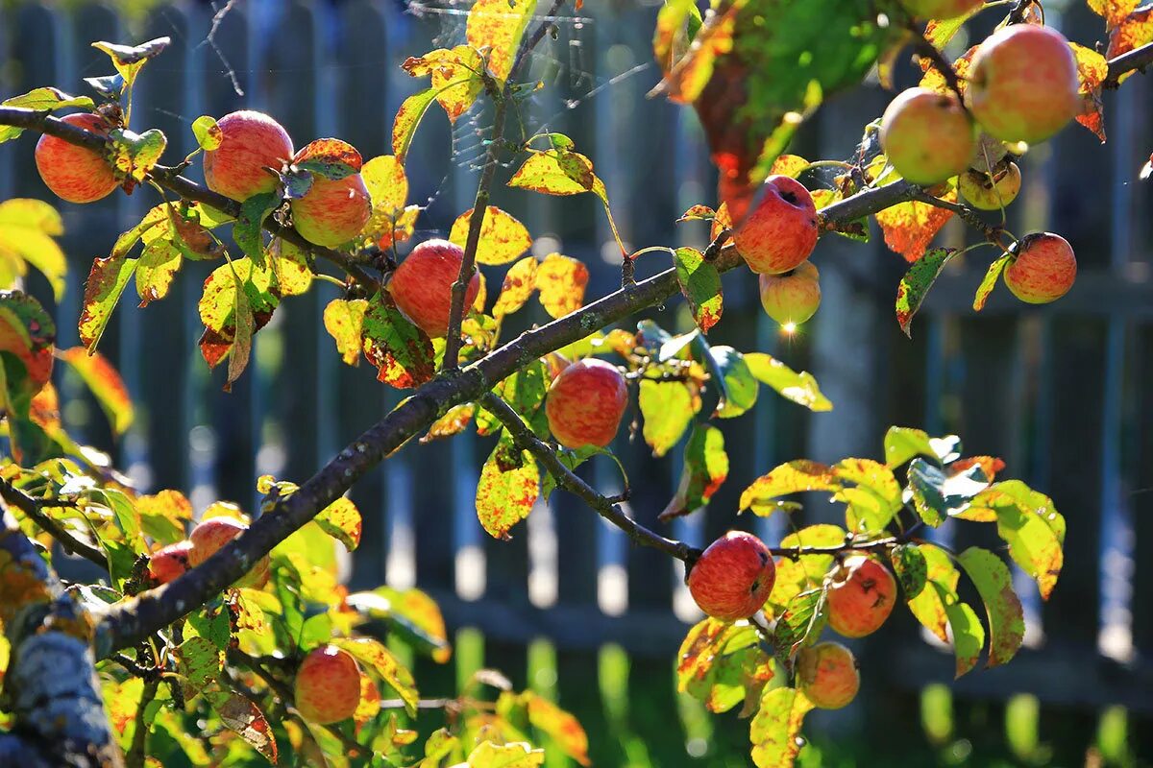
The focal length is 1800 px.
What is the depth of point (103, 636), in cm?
76.2
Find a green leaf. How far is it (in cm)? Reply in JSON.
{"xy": [996, 602], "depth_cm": 105.4}
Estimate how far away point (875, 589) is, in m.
1.06
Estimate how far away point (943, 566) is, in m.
1.07
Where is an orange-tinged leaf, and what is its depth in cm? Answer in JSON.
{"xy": [103, 386], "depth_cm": 125.5}
